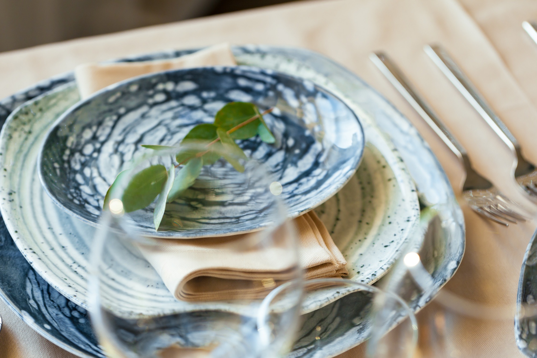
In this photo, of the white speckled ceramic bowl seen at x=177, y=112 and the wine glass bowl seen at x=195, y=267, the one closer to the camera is the wine glass bowl.
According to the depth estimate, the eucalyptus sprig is 0.375m from the camera.
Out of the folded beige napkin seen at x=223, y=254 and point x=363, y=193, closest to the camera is the folded beige napkin seen at x=223, y=254.
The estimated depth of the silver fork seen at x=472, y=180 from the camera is 0.462m.
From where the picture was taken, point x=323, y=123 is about 0.447m away.
